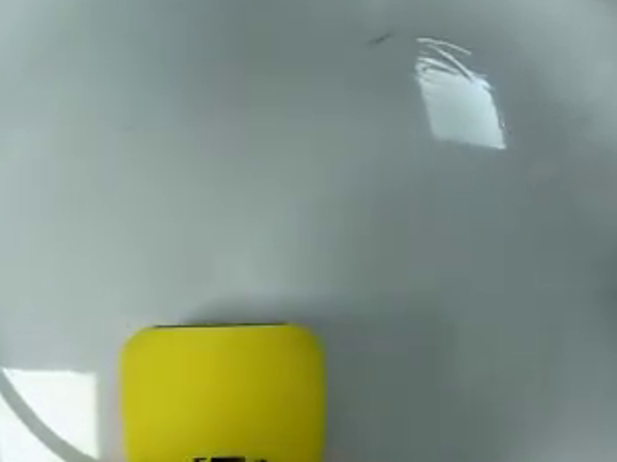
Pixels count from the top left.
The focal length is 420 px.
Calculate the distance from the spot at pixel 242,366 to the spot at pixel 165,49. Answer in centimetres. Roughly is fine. Estimated: 14cm.
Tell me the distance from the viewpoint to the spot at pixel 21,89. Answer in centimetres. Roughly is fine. Approximately 14cm.
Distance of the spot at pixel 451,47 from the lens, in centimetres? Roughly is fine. Approximately 19cm.
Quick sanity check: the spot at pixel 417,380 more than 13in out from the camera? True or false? false
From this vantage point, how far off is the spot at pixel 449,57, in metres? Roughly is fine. Maybe 0.19m.
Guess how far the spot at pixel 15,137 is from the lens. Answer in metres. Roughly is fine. Estimated at 0.14m.
